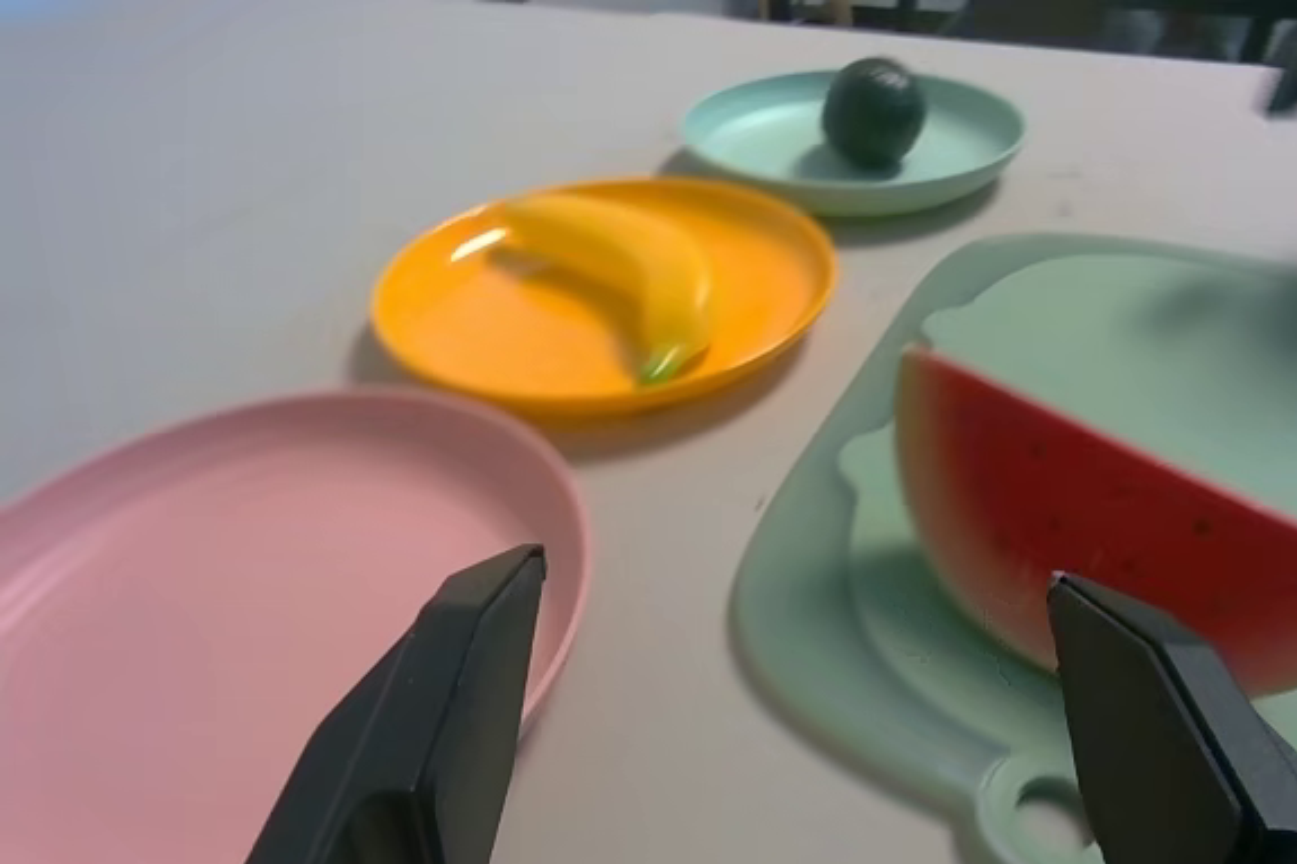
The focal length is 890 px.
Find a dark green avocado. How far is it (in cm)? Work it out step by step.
Location: (874, 111)
Edges: (826, 97), (921, 128)
Apparent span = √((921 − 826)² + (128 − 97)²) = 100 px
Actual span ≈ 5.3 cm
Depth = focal length × actual span / apparent span = 890 × 5.3 / 100 = 47.2 cm
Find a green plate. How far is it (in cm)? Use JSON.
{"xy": [759, 129], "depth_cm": 53.7}
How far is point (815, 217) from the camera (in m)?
0.456
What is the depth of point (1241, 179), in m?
0.466
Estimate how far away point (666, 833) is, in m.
0.213
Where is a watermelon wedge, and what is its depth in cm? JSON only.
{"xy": [1020, 495], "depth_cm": 21.8}
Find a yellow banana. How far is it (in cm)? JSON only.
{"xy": [628, 249], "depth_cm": 37.9}
